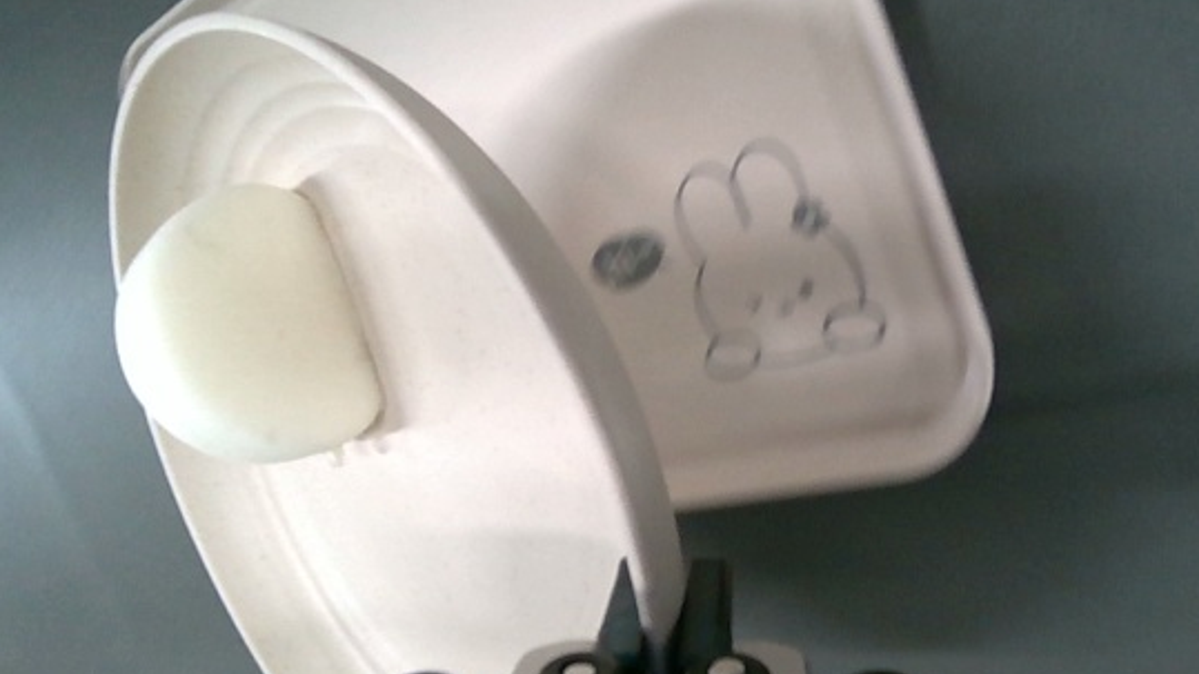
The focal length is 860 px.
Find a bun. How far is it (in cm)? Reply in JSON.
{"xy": [241, 321], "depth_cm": 19.1}
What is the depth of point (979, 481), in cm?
24.3
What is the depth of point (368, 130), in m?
0.185
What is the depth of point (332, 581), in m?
0.249
